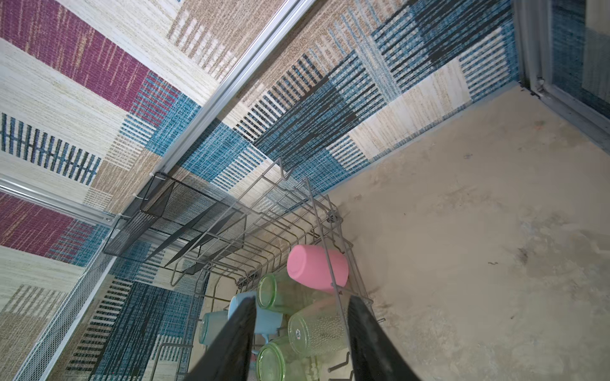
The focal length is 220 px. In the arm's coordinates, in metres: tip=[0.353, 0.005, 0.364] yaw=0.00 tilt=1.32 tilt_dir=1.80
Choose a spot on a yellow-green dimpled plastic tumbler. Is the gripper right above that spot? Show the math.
Yellow-green dimpled plastic tumbler: at (280, 365)
Where the gripper would land: (478, 372)
Error right in the picture ≈ -0.231 m
Error up in the picture ≈ 0.016 m
Picture right, in the arm's axes = (cos(yaw), sin(yaw)) = (cos(0.00), sin(0.00)) = (1.000, 0.000)
Picture up, in the arm's axes = (-sin(yaw), cos(yaw)) = (0.000, 1.000)
Move = error right × picture right + error up × picture up = -0.231 × (1.000, 0.000) + 0.016 × (0.000, 1.000) = (-0.231, 0.016) m
Goal = tip + move = (0.353, 0.005) + (-0.231, 0.016) = (0.122, 0.021) m
Length of the move = √((-0.231)² + 0.016²) = 0.232 m
Lined up (within 0.02 m)? 0.232 ≥ 0.02, so no
